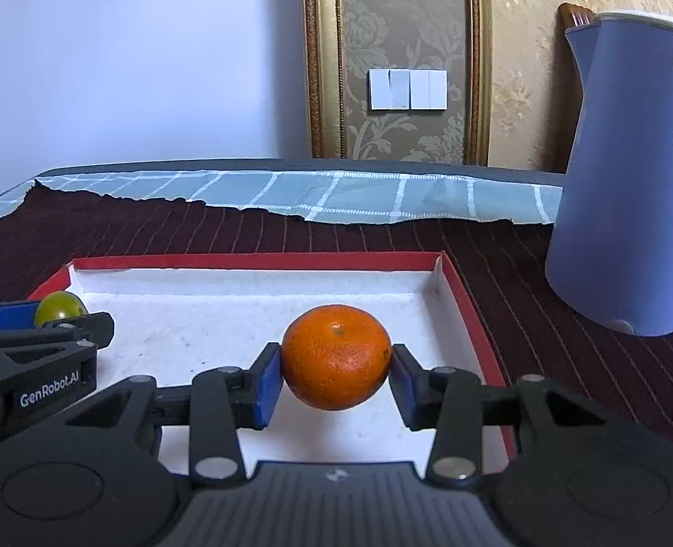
In the depth comparison of the point at (349,73) and the point at (88,353), the closer one is the point at (88,353).
In terms of distance to the camera, between the point at (123,199) and the point at (541,290) the larger belongs to the point at (123,199).
The 3D distance between the point at (88,353) and the point at (349,73) comes to 30.9 inches.
The image puts the point at (68,362) at a depth of 4.4 inches.
